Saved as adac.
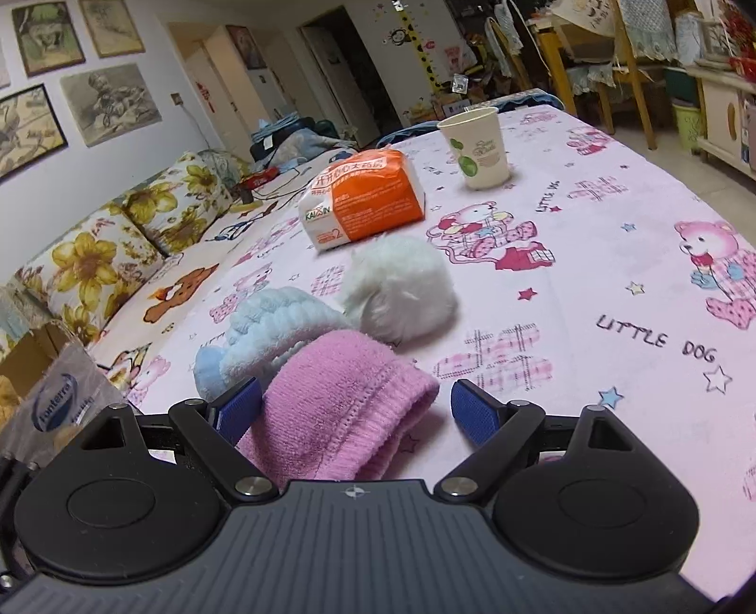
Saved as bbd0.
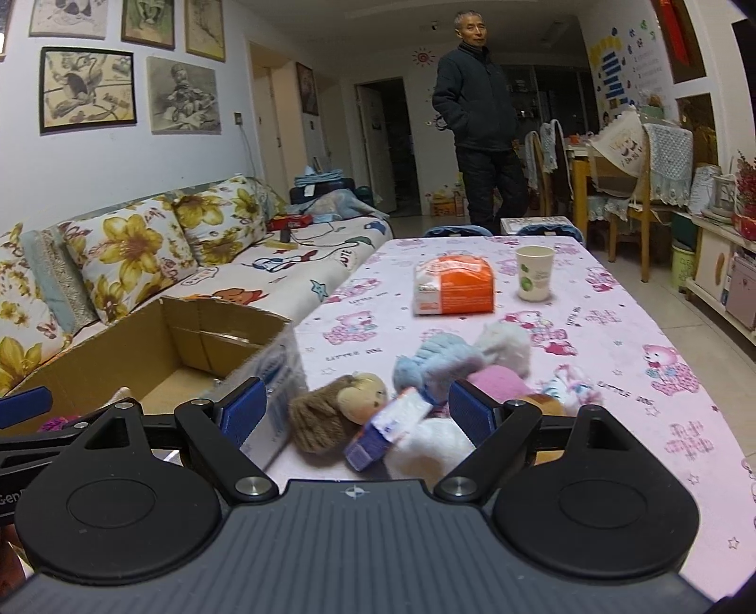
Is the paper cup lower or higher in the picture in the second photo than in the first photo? lower
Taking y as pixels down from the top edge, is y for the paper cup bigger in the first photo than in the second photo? no
